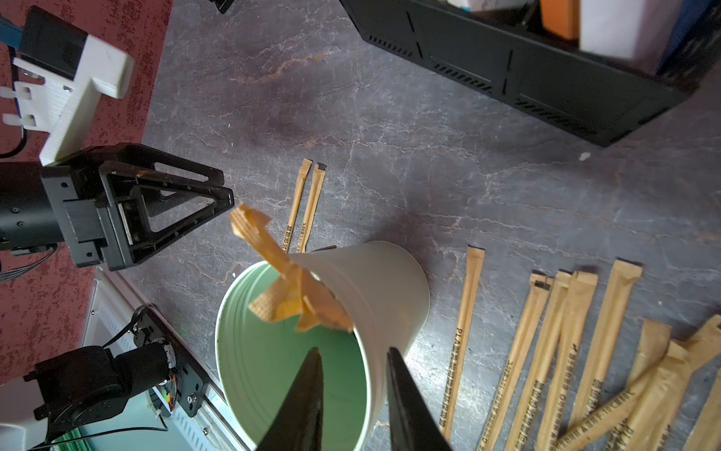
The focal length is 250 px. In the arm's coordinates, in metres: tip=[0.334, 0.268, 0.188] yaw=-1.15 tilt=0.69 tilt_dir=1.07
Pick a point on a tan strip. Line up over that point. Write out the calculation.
Tan strip: pixel (477, 254)
Where the gripper would land: (384, 338)
Offset right in the image ≈ 0.037 m
Offset up in the image ≈ 0.032 m
Image right, in the arm's axes = (cos(yaw), sin(yaw)) = (cos(-1.15), sin(-1.15)) = (0.408, -0.913)
Image up, in the arm's axes = (-sin(yaw), cos(yaw)) = (0.913, 0.408)
Move = offset right × image right + offset up × image up = 0.037 × (0.408, -0.913) + 0.032 × (0.913, 0.408) = (0.044, -0.021) m
Goal = tip + move = (0.334, 0.268) + (0.044, -0.021) = (0.378, 0.247) m
Distance to move = √(0.044² + (-0.021)²) = 0.049 m
Lined up already (within 0.02 m)? 0.049 ≥ 0.02, so no
